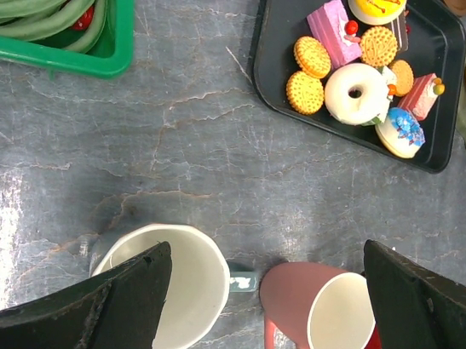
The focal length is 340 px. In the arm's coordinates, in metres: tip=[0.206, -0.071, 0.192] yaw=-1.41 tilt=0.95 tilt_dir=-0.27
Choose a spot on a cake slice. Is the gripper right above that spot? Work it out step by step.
Cake slice: pixel (327, 21)
Going straight down, the gripper lands at: (207, 233)
Offset right in the picture ≈ 0.166 m
Offset up in the picture ≈ 0.211 m
Picture right, in the arm's axes = (cos(yaw), sin(yaw)) = (cos(-1.41), sin(-1.41)) = (0.160, -0.987)
Picture up, in the arm's axes = (-sin(yaw), cos(yaw)) = (0.987, 0.160)
Move = offset right × picture right + offset up × picture up = 0.166 × (0.160, -0.987) + 0.211 × (0.987, 0.160) = (0.235, -0.130) m
New position = tip + move = (0.206, -0.071) + (0.235, -0.130) = (0.441, -0.201) m
Distance to move = √(0.235² + (-0.130)²) = 0.269 m
Lined up (within 0.02 m)? 0.269 ≥ 0.02, so no
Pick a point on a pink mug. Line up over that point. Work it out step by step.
Pink mug: pixel (338, 319)
Going straight down, the gripper lands at: (207, 233)
Offset right in the picture ≈ 0.152 m
Offset up in the picture ≈ -0.101 m
Picture right, in the arm's axes = (cos(yaw), sin(yaw)) = (cos(-1.41), sin(-1.41)) = (0.160, -0.987)
Picture up, in the arm's axes = (-sin(yaw), cos(yaw)) = (0.987, 0.160)
Move = offset right × picture right + offset up × picture up = 0.152 × (0.160, -0.987) + (-0.101) × (0.987, 0.160) = (-0.075, -0.166) m
New position = tip + move = (0.206, -0.071) + (-0.075, -0.166) = (0.131, -0.237) m
Distance to move = √((-0.075)² + (-0.166)²) = 0.182 m
Already lined up (within 0.02 m)? 0.182 ≥ 0.02, so no
